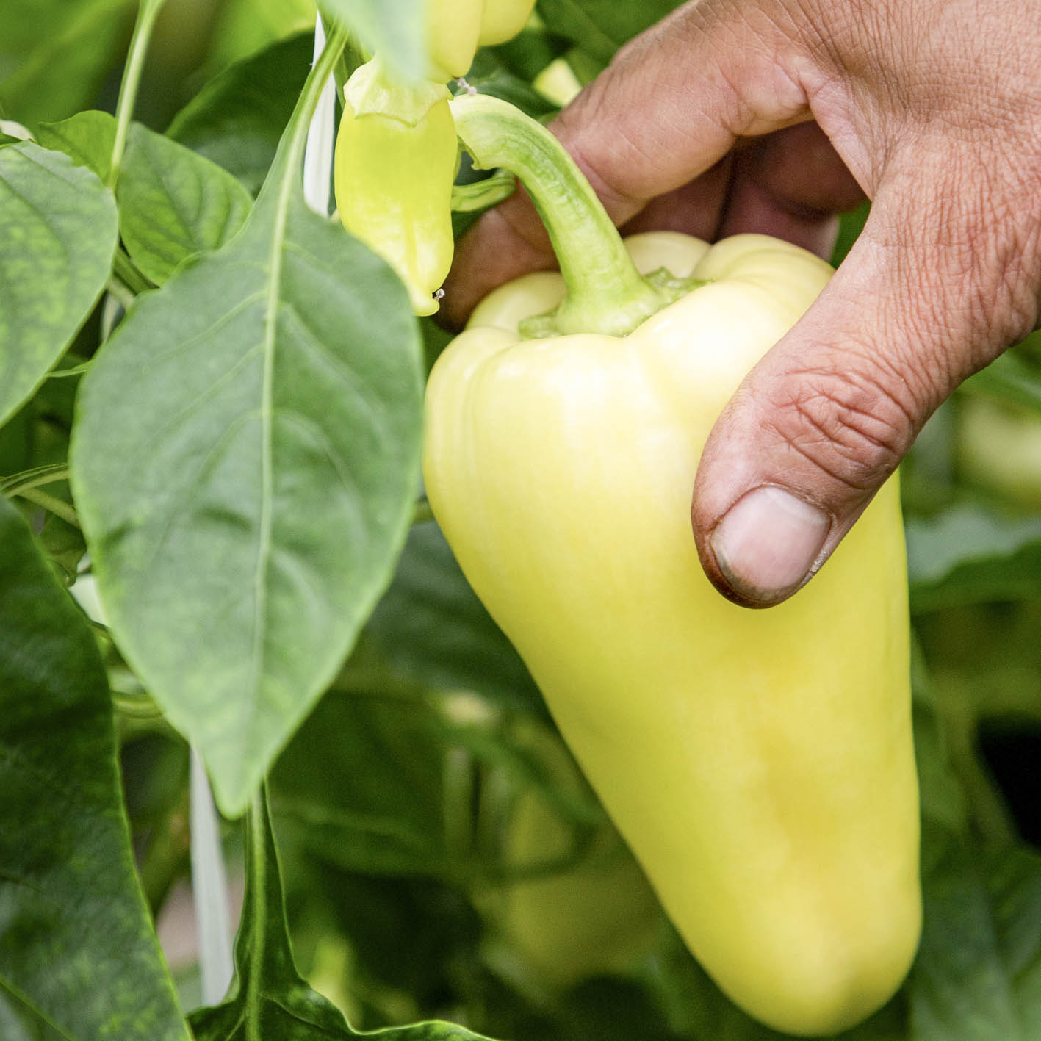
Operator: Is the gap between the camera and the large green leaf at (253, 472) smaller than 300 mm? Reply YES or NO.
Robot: YES
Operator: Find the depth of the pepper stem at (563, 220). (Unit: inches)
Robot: 10.9 in
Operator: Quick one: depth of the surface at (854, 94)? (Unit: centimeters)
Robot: 28.5 cm
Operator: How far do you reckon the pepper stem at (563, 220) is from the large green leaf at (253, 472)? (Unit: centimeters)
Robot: 8.5 cm
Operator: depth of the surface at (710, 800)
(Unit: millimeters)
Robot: 287 mm
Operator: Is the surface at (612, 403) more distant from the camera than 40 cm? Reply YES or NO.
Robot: NO
